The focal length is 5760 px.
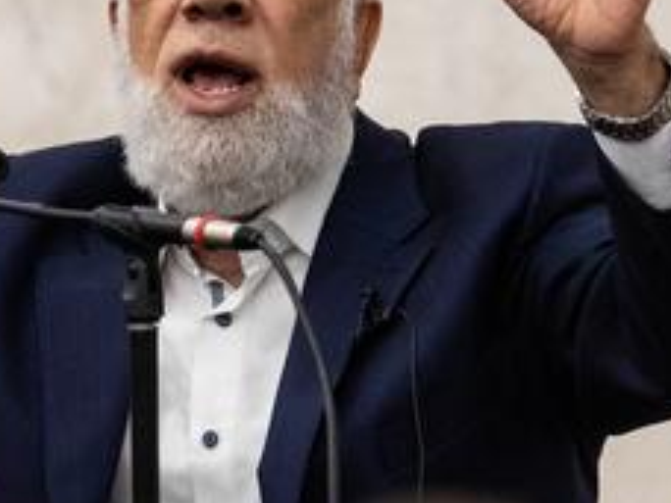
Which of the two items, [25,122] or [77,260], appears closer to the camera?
[77,260]

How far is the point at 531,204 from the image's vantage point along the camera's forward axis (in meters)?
6.79

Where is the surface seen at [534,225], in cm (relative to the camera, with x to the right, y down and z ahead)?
(23, -3, 675)

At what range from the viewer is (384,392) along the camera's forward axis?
256 inches

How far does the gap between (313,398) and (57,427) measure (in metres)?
0.35

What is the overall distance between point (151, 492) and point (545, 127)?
1299 mm

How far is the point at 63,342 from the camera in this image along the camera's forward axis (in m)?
6.79

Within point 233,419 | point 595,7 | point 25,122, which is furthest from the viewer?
point 25,122

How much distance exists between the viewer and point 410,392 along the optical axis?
21.3 feet

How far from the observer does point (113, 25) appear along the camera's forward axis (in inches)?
298

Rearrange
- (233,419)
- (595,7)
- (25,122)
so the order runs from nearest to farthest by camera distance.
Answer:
1. (595,7)
2. (233,419)
3. (25,122)

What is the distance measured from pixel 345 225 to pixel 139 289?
3.49ft

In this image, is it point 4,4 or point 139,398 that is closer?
point 139,398

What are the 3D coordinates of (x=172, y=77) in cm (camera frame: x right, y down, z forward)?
(-20, -22, 722)

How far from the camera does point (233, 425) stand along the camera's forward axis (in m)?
6.77

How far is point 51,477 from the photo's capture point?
6.60 m

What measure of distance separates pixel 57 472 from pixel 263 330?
0.45 meters

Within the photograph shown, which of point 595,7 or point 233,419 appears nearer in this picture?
point 595,7

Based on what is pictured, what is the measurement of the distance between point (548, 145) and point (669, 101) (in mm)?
1069

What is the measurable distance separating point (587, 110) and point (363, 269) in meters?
0.89

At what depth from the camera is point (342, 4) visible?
24.3 ft

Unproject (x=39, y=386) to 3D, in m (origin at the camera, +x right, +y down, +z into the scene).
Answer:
(-0.35, 0.16, 6.84)

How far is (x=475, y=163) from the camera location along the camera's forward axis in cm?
697
